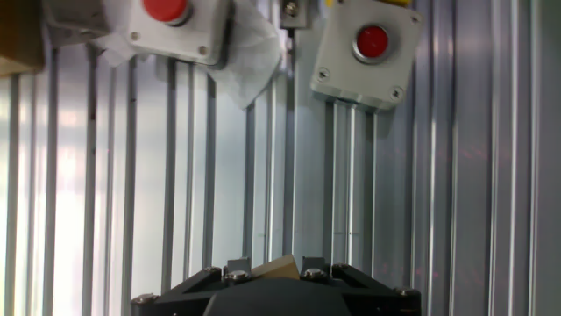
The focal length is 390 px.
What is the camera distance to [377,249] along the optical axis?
39.8 centimetres

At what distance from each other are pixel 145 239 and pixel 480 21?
40.0 cm

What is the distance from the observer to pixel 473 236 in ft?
1.30

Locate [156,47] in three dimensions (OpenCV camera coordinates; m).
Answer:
(-0.106, -0.089, 0.332)

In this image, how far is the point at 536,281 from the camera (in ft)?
1.29

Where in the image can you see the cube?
[273, 265]

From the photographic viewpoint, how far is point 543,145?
39.3 cm

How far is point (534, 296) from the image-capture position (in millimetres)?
393

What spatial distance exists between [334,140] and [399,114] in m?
0.07

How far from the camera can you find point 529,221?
0.39 m

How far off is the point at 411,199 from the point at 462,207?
5.0 centimetres

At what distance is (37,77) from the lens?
1.319 feet

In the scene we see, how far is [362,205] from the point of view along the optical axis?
39.9 cm

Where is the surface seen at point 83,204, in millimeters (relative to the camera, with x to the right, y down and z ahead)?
(-201, 51, 401)

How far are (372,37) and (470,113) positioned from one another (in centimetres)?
16.0
